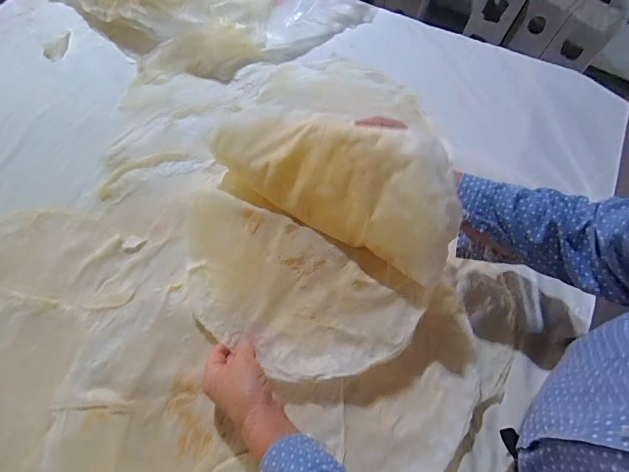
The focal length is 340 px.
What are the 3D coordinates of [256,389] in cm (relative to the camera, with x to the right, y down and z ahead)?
(-6.0, 15.8, 35.4)

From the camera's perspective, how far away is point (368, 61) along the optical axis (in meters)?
0.677

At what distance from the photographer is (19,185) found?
1.710 ft

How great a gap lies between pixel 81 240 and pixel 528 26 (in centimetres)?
193.6

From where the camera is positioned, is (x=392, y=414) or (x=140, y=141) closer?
(x=392, y=414)

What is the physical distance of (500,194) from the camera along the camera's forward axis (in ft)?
1.271

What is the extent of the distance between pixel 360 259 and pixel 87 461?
392 mm

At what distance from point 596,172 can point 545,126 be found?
0.127 meters

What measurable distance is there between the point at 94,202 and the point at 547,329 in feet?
2.211

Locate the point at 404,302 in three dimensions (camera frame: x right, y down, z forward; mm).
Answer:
(111, 82, 422)

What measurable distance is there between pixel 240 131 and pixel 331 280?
231 millimetres

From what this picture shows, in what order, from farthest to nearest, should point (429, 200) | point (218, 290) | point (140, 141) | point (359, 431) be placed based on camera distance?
point (140, 141), point (218, 290), point (359, 431), point (429, 200)

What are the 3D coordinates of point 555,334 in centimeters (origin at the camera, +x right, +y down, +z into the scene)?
(32.3, 13.2, 46.2)

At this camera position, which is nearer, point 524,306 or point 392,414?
point 392,414

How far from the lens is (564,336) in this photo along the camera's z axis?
460mm

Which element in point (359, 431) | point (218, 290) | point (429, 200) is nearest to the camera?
point (429, 200)

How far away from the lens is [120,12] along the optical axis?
2.017 ft

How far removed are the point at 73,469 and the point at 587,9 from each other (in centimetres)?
216.9

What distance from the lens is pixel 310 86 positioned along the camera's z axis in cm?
62.5

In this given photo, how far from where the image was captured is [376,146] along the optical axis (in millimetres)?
368

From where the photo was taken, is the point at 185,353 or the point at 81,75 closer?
the point at 185,353

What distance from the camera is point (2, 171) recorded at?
53.1cm

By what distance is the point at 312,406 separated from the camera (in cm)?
41.8
